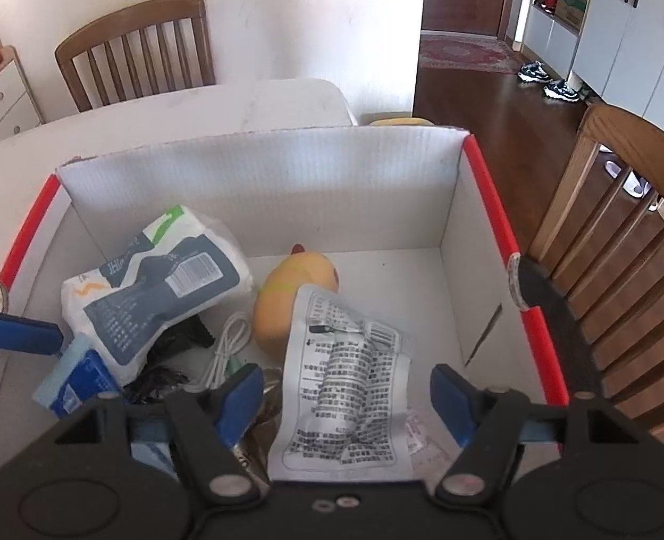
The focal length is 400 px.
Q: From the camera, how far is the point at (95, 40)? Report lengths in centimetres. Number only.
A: 81.3
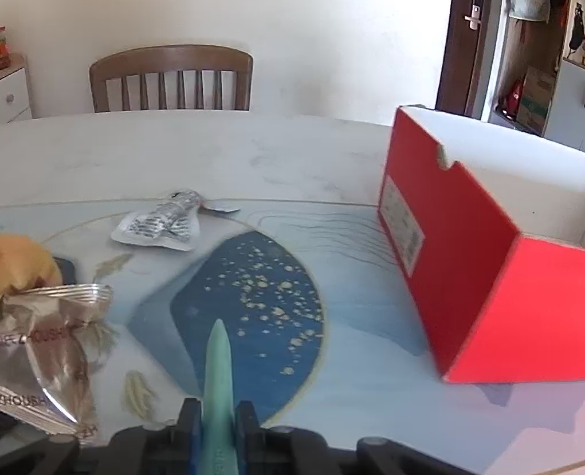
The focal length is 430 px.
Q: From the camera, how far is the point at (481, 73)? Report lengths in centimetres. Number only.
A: 279.3
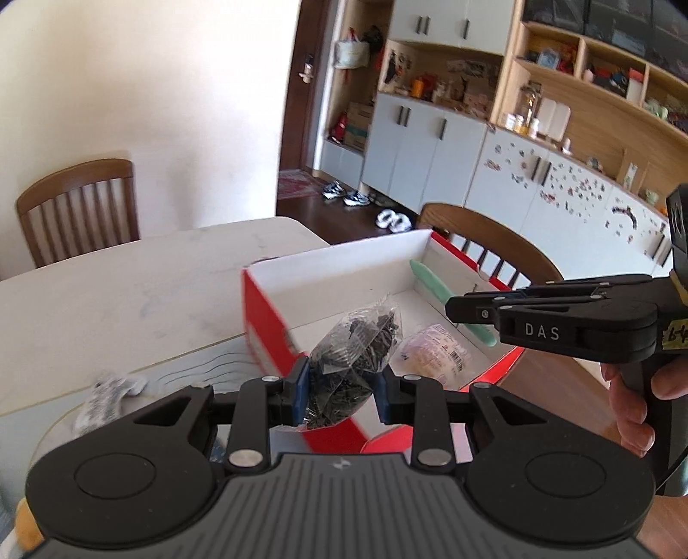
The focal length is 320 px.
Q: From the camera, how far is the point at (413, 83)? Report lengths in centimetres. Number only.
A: 209.9
